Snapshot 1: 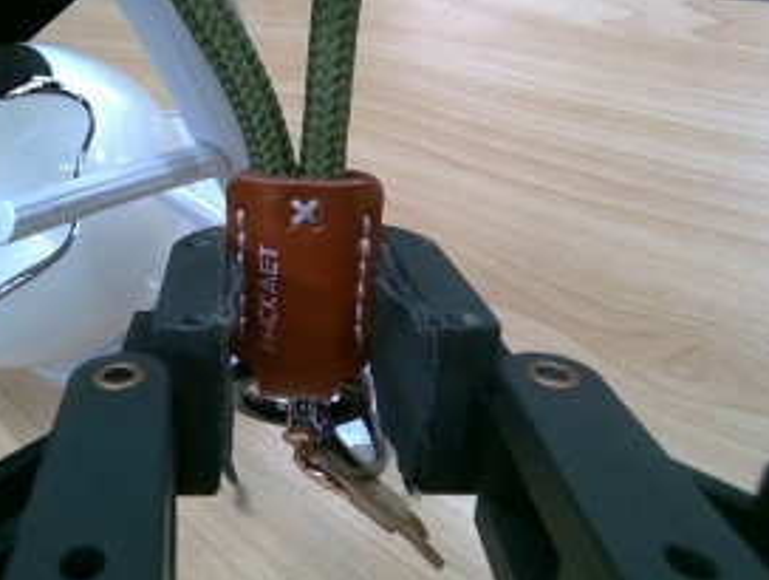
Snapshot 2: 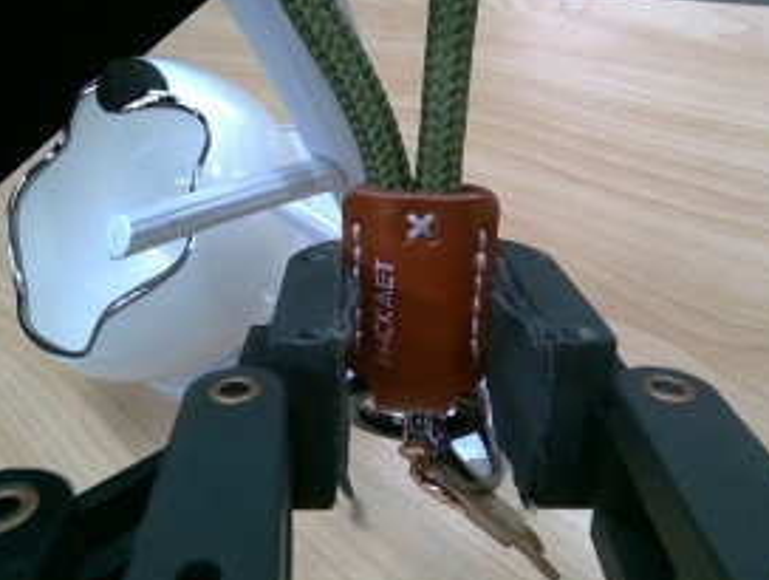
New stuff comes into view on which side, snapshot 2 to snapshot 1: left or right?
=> right
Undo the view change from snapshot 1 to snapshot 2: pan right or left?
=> right
